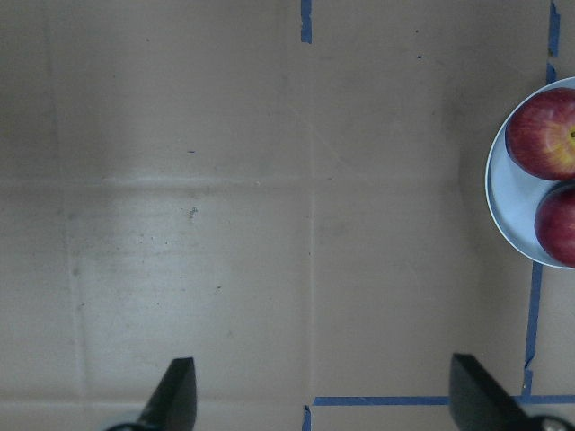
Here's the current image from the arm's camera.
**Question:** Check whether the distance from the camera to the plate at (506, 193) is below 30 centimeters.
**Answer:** No.

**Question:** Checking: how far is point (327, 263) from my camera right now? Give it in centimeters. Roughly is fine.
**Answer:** Approximately 43 centimeters.

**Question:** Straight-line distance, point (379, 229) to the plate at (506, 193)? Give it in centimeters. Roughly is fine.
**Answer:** approx 13 centimeters

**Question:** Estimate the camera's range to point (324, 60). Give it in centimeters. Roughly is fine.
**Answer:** Its depth is about 40 centimeters.

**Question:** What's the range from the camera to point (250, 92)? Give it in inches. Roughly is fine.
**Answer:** 16 inches.

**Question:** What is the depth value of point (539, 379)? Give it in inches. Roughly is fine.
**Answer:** 18 inches.

